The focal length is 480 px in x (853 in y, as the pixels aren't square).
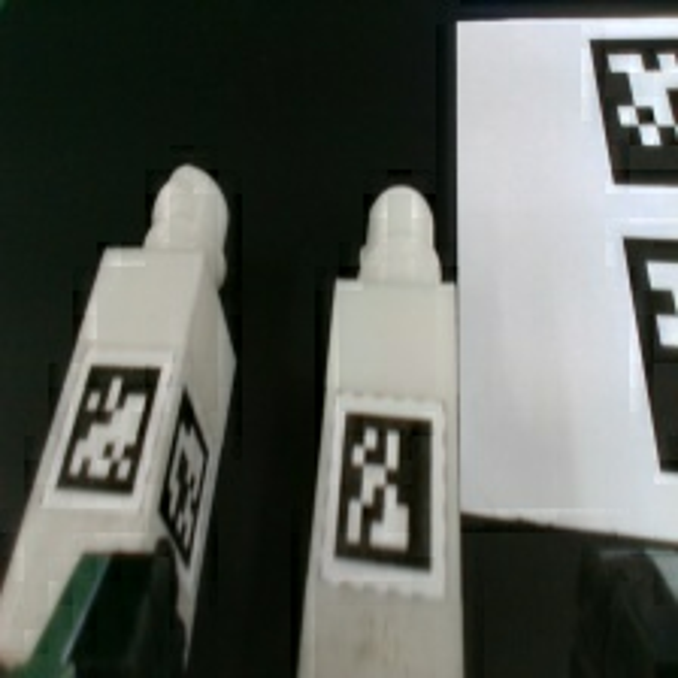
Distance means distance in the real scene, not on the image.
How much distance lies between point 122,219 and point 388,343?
0.124 metres

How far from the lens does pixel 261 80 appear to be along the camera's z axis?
0.211 metres

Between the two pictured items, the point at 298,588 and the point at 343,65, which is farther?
the point at 343,65

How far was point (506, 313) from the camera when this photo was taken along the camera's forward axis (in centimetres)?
15.3

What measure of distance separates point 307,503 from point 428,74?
118 millimetres

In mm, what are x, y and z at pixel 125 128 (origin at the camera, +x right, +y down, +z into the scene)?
(-95, -50, 208)

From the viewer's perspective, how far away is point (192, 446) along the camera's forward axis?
5.04 inches

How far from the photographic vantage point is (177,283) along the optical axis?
0.130 meters

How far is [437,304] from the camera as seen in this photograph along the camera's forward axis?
119 millimetres

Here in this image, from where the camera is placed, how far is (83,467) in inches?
4.46

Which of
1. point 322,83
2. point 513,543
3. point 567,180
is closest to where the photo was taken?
point 513,543

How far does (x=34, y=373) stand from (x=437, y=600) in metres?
0.145

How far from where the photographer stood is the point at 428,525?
9.9 centimetres

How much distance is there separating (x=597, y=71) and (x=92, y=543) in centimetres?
19.5

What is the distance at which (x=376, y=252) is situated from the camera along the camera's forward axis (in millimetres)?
135

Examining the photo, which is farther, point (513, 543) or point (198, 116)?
point (198, 116)

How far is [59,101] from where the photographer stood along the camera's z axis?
0.222 meters

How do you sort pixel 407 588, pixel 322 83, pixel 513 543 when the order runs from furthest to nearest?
pixel 322 83, pixel 513 543, pixel 407 588

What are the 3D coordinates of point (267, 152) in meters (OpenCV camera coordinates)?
(-0.031, -0.041, 0.193)

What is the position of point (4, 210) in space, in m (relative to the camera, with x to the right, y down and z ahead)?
(-0.141, -0.029, 0.198)

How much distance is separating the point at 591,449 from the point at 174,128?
6.79 inches

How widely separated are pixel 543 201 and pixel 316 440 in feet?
0.305

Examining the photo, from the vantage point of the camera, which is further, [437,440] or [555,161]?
[555,161]
